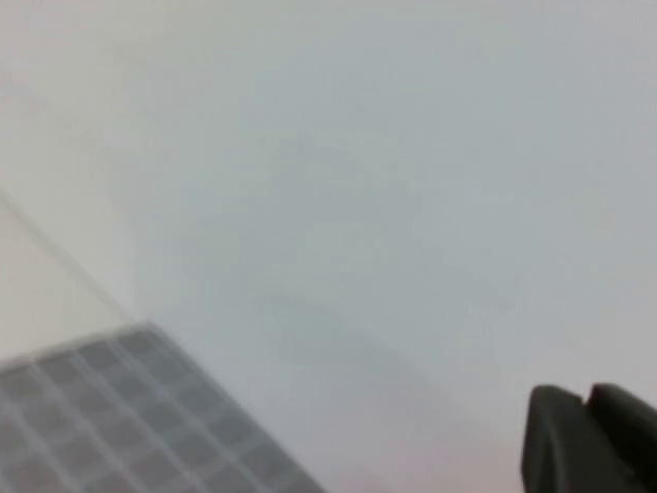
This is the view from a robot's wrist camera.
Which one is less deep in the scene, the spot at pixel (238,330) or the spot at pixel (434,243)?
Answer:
The spot at pixel (434,243)
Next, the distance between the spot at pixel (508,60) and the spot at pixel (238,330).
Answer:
332 mm
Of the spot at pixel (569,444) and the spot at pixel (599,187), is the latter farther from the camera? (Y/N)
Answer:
Y
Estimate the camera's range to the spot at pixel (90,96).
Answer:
608 mm
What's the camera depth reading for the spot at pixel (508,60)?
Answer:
339 mm
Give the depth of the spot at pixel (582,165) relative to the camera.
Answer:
329 mm
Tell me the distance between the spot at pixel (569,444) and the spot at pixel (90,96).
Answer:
602 mm
